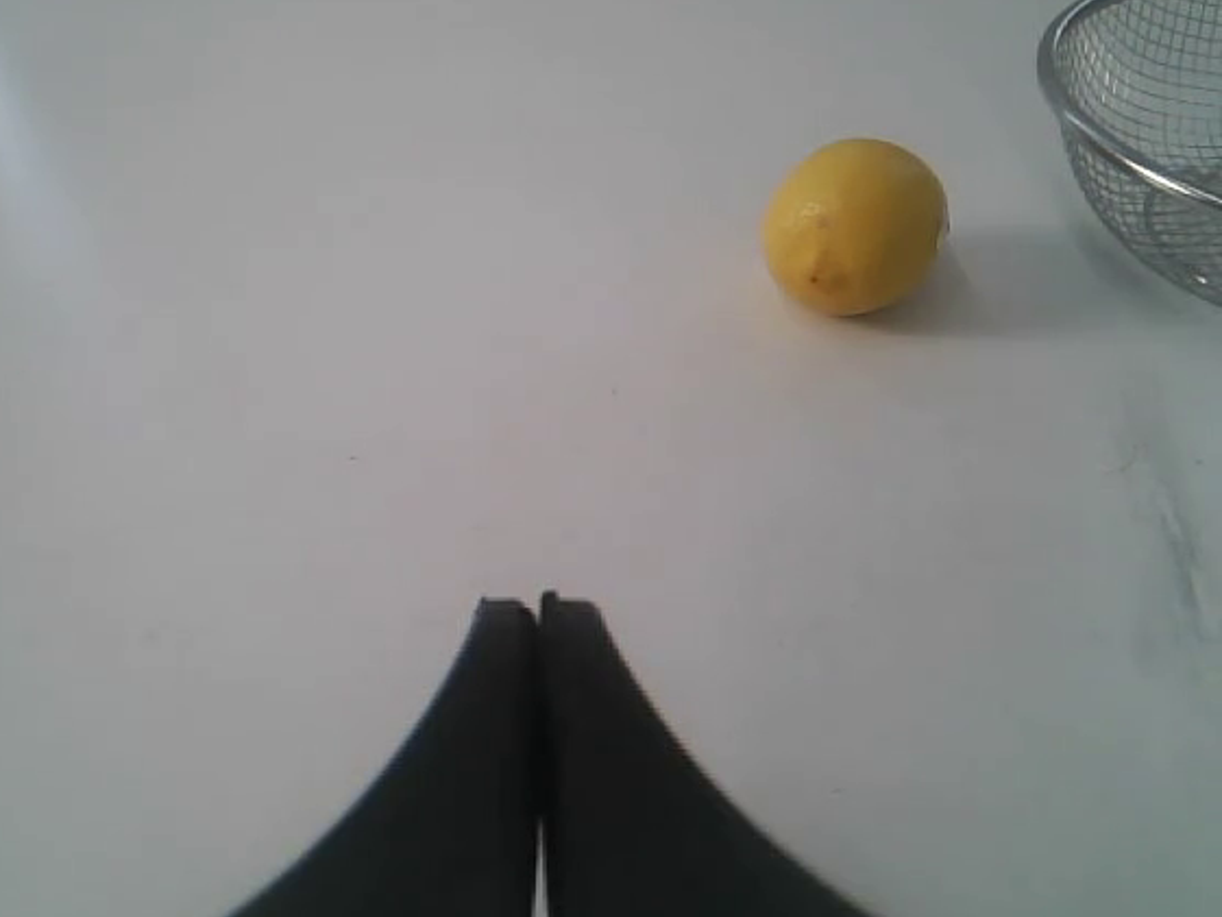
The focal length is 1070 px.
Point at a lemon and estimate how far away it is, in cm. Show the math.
Location: (854, 225)
Endpoints: (763, 228), (946, 228)
Span in pixels = 946 - 763 = 183 px
True span ~ 5.7 cm
Depth = focal length * true span / span in pixels = 1070 * 5.7 / 183 = 33.3 cm
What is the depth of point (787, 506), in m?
0.304
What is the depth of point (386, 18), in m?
0.587
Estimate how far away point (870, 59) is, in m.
0.520
